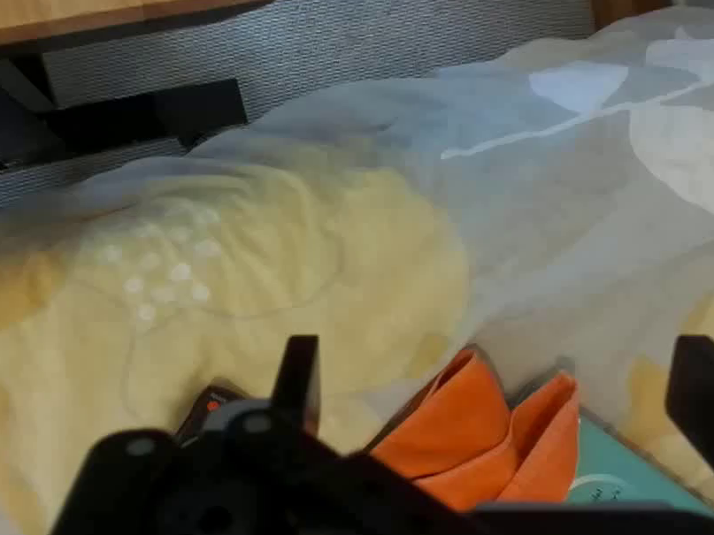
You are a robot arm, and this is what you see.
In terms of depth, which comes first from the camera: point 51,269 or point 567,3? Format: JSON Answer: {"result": "point 51,269"}
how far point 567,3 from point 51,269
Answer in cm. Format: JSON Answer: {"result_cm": 112.8}
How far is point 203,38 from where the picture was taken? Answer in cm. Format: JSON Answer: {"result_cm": 109.8}
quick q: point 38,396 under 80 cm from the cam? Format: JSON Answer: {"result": true}
